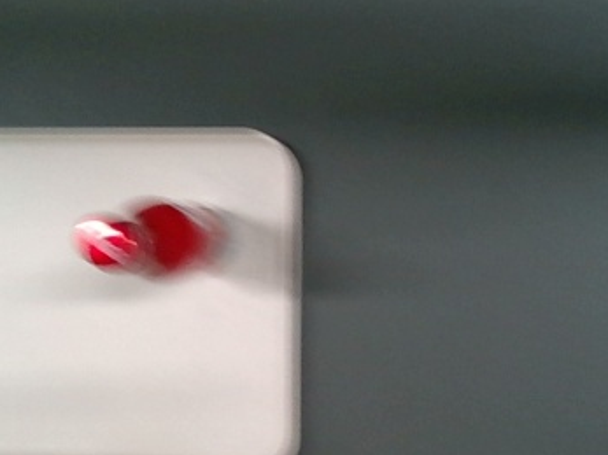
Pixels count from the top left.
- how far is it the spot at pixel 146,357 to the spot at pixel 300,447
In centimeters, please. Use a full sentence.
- A string stretched from the spot at pixel 146,357 to the spot at pixel 300,447 would measure 13.9 centimeters.
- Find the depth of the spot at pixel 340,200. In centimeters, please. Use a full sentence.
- In camera coordinates, the spot at pixel 340,200 has a depth of 51.4 centimeters.
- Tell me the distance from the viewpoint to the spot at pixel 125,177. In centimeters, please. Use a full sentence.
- The estimated depth of the spot at pixel 125,177 from the camera is 53.0 centimeters.
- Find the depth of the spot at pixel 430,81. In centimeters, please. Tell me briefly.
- The spot at pixel 430,81 sits 50.8 centimeters from the camera.
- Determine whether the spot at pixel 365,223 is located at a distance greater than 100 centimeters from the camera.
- No
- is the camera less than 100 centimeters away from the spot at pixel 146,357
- Yes
